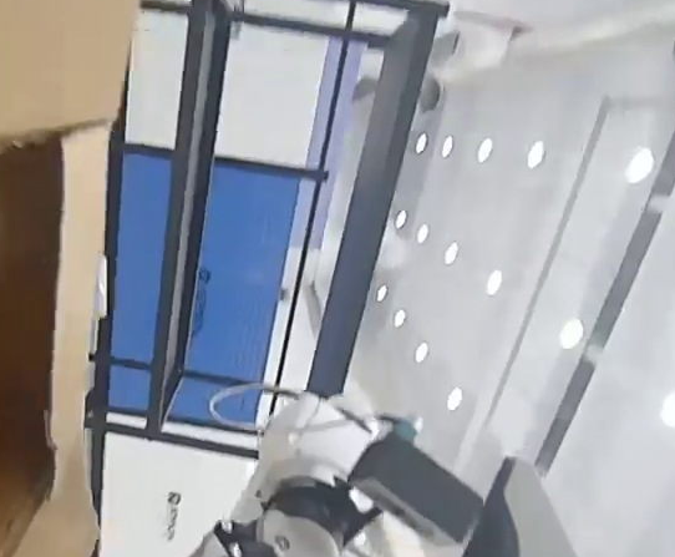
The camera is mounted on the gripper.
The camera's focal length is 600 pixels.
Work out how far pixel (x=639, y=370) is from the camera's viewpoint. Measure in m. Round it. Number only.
5.0
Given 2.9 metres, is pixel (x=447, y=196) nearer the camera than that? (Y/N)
N
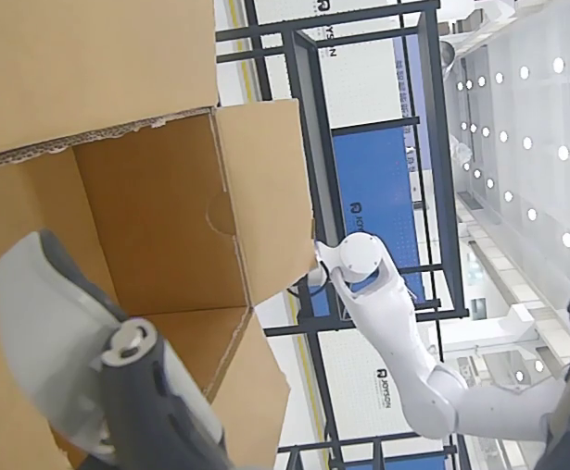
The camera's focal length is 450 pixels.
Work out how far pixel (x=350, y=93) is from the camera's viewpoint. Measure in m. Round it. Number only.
3.1
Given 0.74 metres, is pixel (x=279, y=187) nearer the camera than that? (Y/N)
Y
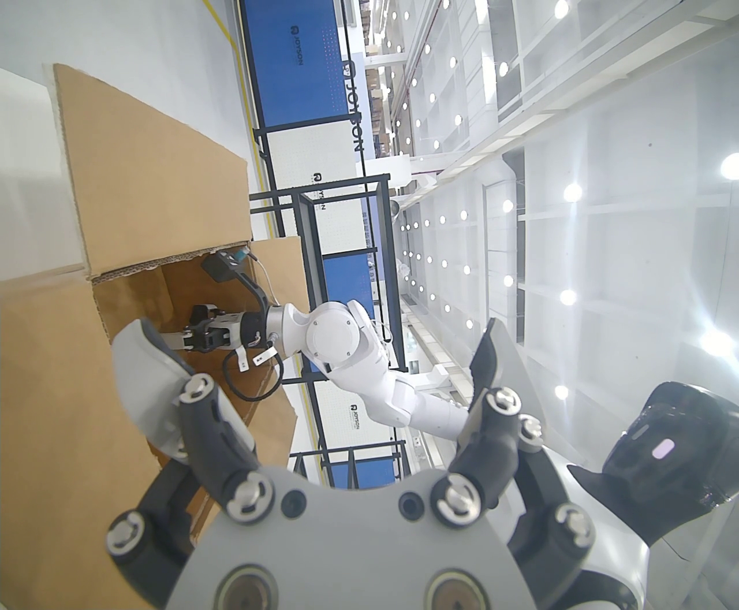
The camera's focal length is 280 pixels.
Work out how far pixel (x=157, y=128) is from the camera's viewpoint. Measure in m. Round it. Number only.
0.2
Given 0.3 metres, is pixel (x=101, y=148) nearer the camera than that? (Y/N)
Y
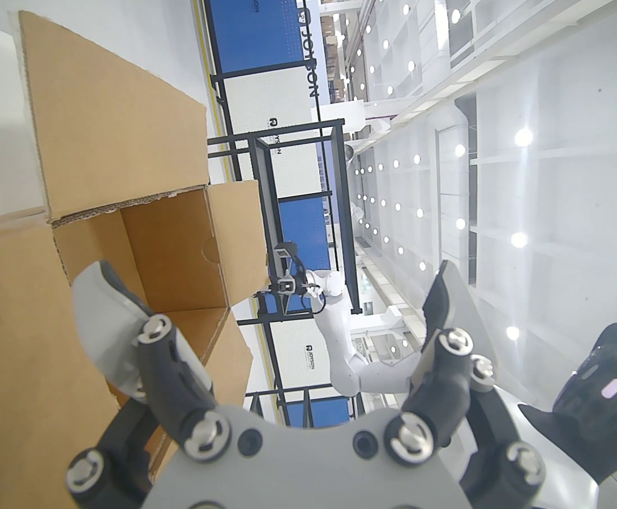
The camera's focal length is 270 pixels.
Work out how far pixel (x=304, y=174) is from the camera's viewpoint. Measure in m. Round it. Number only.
3.2
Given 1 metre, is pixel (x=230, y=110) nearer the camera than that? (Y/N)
N
